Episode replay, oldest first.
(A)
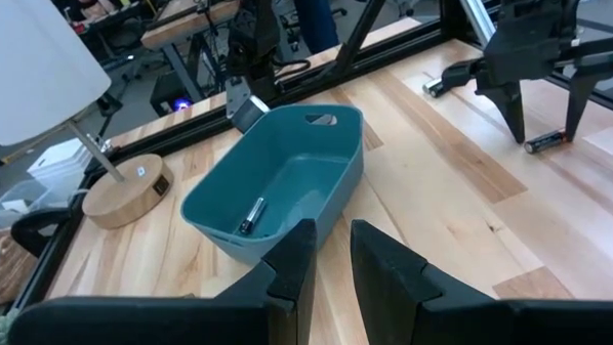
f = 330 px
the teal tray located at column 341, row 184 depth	13.5 inches.
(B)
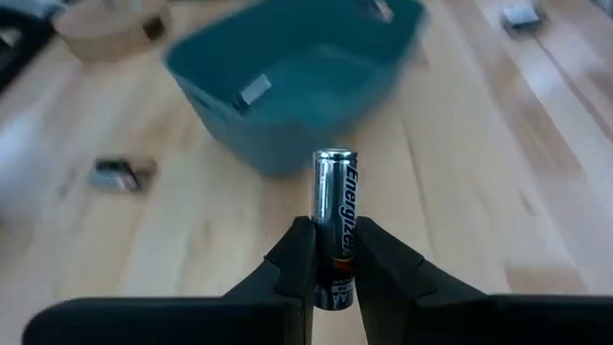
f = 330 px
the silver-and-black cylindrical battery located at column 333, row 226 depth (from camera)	3.7 inches.
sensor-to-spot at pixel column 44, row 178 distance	11.4 inches.
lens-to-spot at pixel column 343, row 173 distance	3.7 inches.
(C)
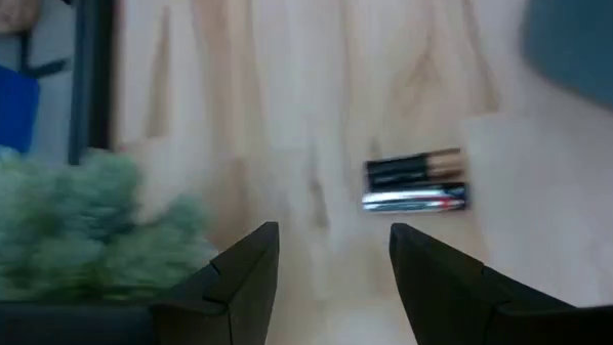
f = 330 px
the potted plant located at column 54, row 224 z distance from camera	5.5 inches.
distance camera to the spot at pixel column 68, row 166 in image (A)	87.0 inches.
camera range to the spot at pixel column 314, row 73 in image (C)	7.8 inches.
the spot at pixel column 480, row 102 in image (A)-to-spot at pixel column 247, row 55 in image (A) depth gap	4.2 inches.
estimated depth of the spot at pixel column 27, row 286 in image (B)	9.0 inches.
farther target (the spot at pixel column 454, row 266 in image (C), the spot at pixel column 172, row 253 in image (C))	The spot at pixel column 172, row 253 in image (C).
